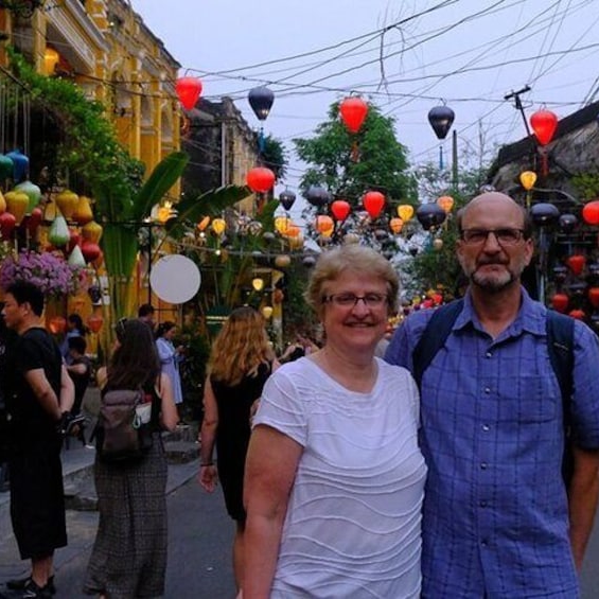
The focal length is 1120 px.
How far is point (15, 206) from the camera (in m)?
12.234
